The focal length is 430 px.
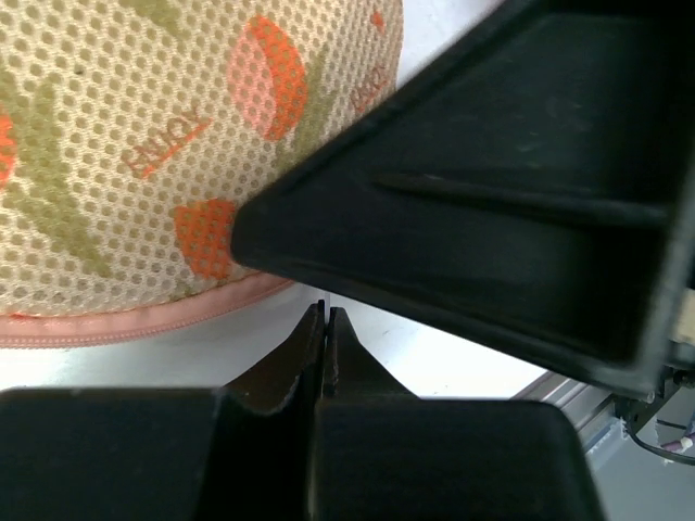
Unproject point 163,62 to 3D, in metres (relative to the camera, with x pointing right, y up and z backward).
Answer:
(-0.048, 0.051, -0.117)

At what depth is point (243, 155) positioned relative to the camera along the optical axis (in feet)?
0.44

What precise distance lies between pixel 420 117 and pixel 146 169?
8.1 cm

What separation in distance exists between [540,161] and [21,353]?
136 millimetres

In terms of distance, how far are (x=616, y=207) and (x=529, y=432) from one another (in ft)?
0.15

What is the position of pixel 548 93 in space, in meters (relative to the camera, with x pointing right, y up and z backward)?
(0.035, 0.026, -0.070)

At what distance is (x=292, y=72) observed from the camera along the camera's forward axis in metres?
0.14

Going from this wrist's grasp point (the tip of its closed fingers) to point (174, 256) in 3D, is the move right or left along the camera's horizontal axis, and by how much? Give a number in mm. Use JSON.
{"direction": "left", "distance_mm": 44}

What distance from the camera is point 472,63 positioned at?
7.3 centimetres

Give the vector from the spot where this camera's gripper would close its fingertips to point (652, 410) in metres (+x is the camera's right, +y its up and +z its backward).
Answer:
(0.249, -0.107, -0.169)

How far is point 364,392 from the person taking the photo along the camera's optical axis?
76 mm

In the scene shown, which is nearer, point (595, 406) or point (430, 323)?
point (430, 323)

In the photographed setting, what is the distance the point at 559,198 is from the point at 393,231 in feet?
0.09

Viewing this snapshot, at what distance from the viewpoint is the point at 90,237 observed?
11.6 centimetres

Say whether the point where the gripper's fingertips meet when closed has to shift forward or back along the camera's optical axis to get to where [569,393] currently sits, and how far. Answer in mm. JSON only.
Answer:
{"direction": "forward", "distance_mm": 121}

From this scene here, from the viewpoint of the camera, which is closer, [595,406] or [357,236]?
[357,236]

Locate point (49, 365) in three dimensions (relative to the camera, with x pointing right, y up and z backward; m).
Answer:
(-0.084, -0.034, -0.123)

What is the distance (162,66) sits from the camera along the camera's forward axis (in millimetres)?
116

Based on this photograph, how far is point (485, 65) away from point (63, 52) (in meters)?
0.10

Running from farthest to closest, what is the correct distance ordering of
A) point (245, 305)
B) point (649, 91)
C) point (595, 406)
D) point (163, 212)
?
point (595, 406) → point (245, 305) → point (163, 212) → point (649, 91)

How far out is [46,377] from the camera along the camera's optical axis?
122 mm

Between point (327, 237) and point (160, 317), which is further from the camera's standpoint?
point (160, 317)

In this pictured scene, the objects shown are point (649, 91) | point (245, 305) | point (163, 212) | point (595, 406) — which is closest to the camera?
point (649, 91)

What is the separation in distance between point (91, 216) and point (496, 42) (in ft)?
0.35

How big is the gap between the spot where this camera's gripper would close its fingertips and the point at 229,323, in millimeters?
35

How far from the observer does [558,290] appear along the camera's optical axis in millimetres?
71

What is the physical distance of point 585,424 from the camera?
28.7 cm
